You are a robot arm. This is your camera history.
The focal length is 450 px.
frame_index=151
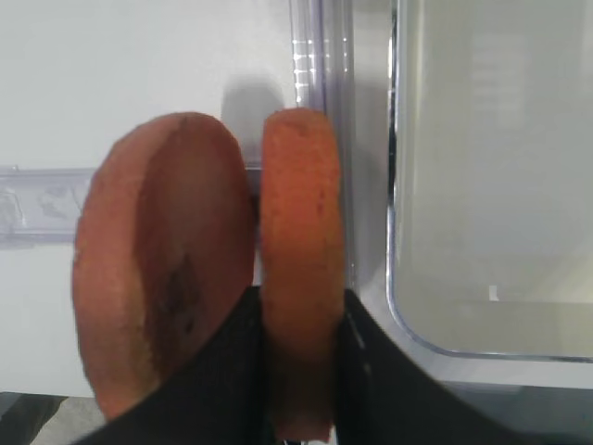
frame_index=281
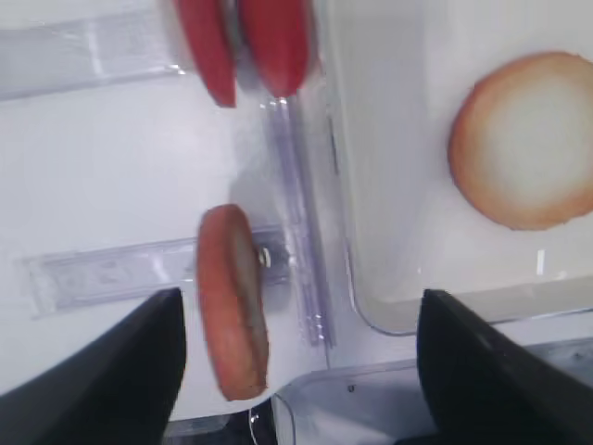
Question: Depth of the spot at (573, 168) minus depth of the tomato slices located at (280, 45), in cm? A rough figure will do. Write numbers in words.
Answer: Eight centimetres

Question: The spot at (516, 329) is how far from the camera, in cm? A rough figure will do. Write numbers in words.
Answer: Thirty centimetres

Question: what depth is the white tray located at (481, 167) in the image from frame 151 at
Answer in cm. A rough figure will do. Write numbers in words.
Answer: Seventeen centimetres

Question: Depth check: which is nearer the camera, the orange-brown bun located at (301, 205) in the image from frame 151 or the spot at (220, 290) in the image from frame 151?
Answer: The orange-brown bun located at (301, 205) in the image from frame 151

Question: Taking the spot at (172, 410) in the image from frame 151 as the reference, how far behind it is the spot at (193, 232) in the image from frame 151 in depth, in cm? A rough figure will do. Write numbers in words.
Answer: Six centimetres

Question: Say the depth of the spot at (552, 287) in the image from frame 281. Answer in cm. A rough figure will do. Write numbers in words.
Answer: Twenty-nine centimetres

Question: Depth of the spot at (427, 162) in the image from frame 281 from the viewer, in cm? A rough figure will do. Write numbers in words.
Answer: Twenty-seven centimetres

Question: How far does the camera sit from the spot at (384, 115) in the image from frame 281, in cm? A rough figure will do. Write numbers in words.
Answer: Twenty-six centimetres

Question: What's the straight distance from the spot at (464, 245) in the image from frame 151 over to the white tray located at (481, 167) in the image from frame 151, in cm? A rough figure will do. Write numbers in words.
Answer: Three centimetres

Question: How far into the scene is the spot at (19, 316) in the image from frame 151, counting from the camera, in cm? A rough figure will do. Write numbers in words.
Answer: Twenty-three centimetres

